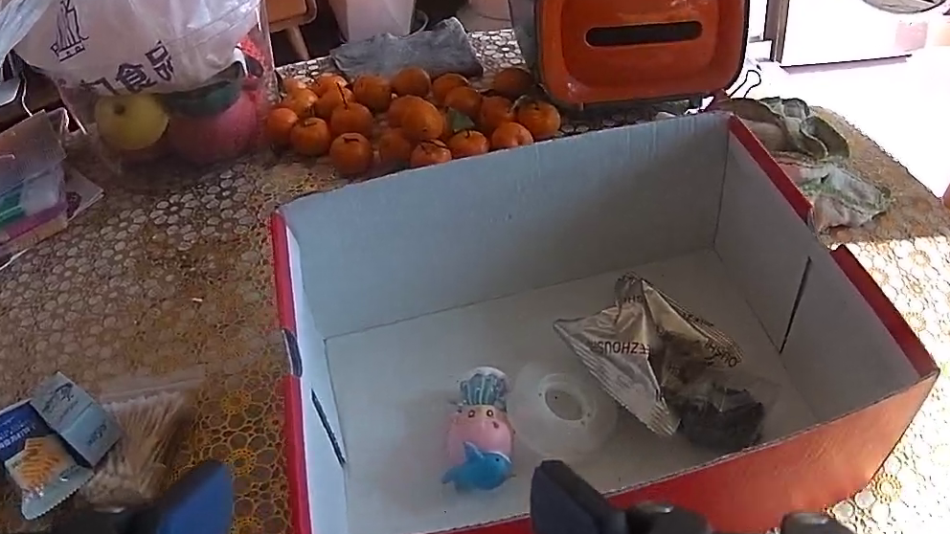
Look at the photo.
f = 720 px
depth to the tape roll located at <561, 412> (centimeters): 37.9
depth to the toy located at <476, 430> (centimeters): 35.7
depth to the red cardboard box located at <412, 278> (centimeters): 43.4
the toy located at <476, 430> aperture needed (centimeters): 3.2
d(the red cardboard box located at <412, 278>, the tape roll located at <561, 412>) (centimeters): 12.3
